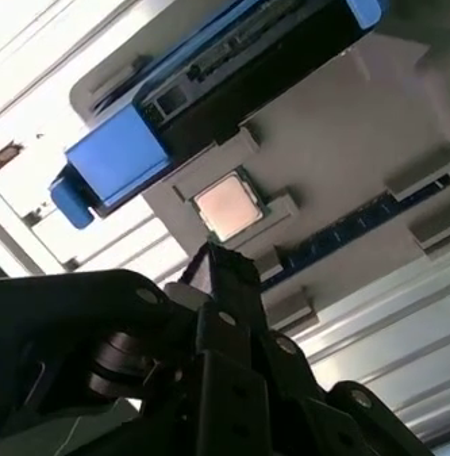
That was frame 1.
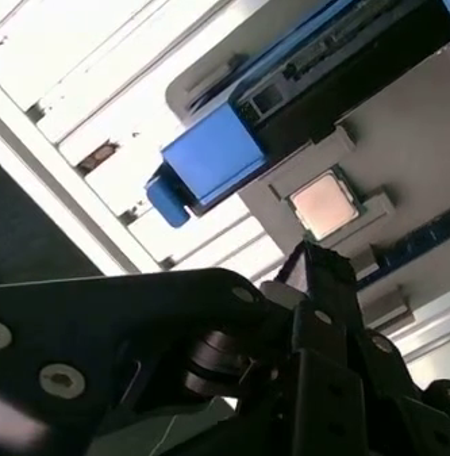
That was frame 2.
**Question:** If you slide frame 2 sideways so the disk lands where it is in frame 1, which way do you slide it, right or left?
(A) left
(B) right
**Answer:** (A)

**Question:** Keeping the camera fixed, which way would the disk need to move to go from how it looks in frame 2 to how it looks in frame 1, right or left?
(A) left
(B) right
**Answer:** (A)

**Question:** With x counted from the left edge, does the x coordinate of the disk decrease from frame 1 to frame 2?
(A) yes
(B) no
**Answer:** (B)

